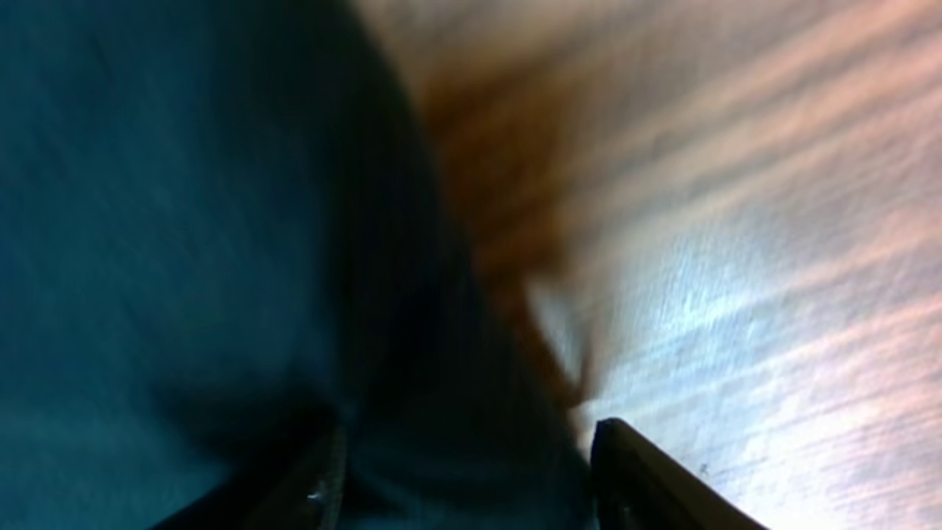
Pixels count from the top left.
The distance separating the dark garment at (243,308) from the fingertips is 2 in.
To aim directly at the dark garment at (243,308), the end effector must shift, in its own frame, up.
